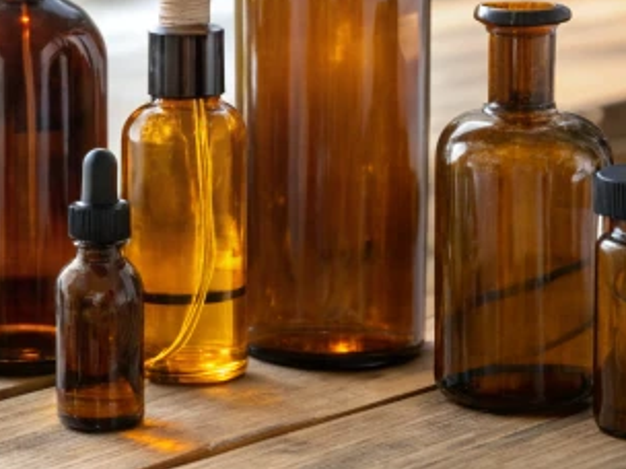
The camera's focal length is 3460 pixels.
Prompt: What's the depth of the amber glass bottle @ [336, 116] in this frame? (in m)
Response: 1.26 m

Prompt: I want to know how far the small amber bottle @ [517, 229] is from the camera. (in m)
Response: 1.21 m

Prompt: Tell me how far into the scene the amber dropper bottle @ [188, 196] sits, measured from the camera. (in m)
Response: 1.24 m

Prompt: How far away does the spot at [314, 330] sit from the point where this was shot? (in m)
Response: 1.28 m

